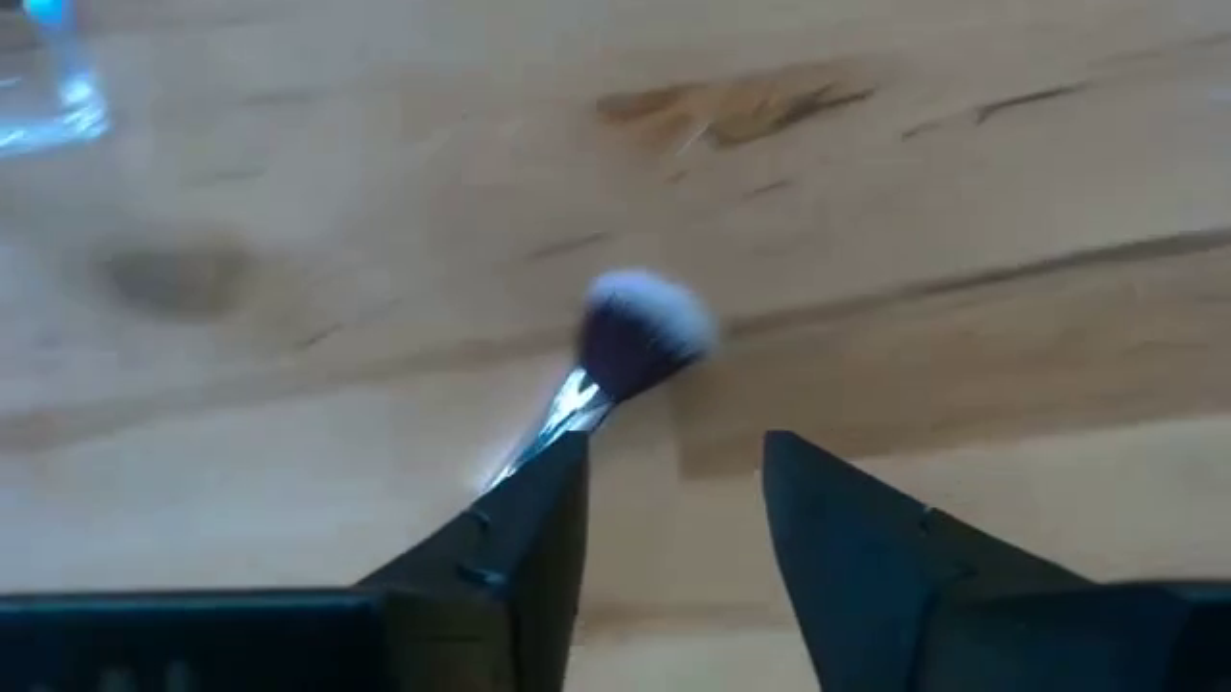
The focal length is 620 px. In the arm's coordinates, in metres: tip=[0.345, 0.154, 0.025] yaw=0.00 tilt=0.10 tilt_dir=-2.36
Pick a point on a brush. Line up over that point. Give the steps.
Brush: pixel (647, 335)
Going straight down, the gripper lands at: (685, 373)
Error right in the image ≈ -0.008 m
Error up in the image ≈ 0.012 m
Image right, in the arm's axes = (cos(yaw), sin(yaw)) = (cos(0.00), sin(0.00)) = (1.000, 0.000)
Image up, in the arm's axes = (-sin(yaw), cos(yaw)) = (0.000, 1.000)
Move = error right × image right + error up × image up = -0.008 × (1.000, 0.000) + 0.012 × (0.000, 1.000) = (-0.008, 0.012) m
Goal = tip + move = (0.345, 0.154) + (-0.008, 0.012) = (0.337, 0.166) m
Distance to move = √((-0.008)² + 0.012²) = 0.014 m
Lined up before moving (within 0.02 m)? 0.014 < 0.02, so yes
